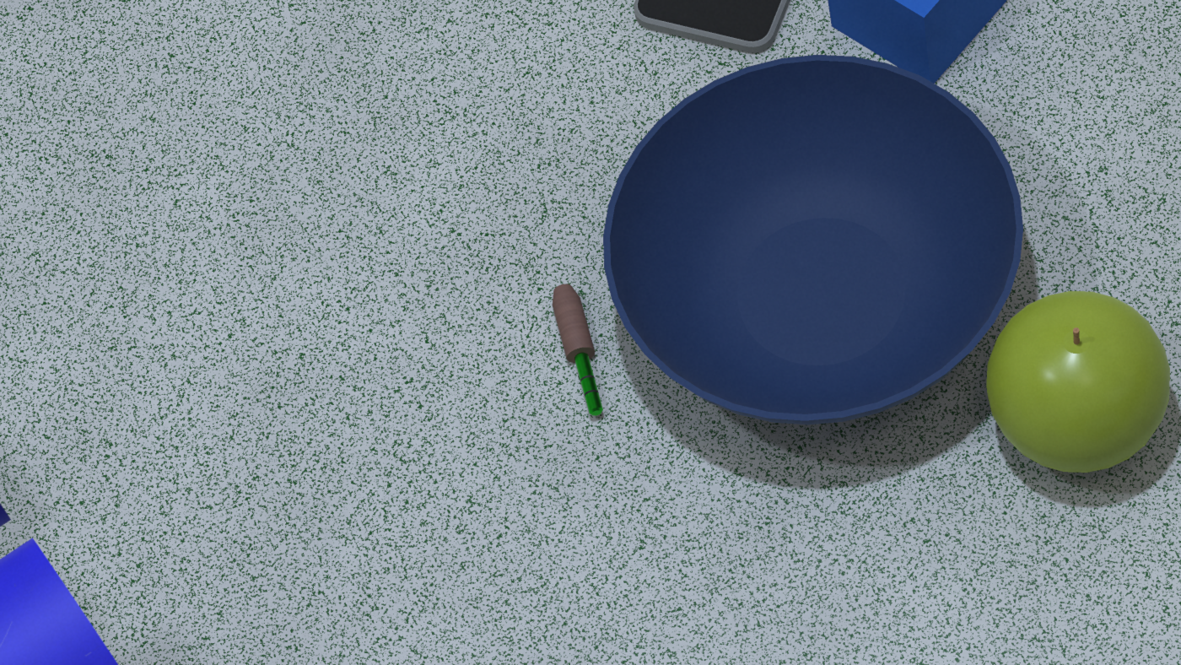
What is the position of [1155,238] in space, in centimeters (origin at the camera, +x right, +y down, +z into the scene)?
(24.8, -4.1, 154.2)

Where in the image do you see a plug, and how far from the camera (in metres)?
[577, 341], 1.543 metres

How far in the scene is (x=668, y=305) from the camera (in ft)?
5.041

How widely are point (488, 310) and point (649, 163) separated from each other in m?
0.101

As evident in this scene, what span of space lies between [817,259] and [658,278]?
7.3 centimetres

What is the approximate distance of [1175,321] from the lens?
1.521 meters

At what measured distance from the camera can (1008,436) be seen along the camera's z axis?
4.823 ft

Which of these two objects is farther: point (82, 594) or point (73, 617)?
point (82, 594)

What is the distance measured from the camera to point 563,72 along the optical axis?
162.6 cm

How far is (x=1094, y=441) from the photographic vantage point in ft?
4.743

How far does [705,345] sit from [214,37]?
0.300 meters

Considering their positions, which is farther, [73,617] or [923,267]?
[923,267]

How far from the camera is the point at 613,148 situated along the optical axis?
1.603 meters

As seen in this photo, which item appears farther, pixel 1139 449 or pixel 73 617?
pixel 1139 449

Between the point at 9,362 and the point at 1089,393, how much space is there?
1.617 feet

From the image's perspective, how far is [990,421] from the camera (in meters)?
1.511

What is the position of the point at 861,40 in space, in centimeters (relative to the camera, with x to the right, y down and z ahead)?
(12.4, -13.4, 160.7)

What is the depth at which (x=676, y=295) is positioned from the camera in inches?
60.72
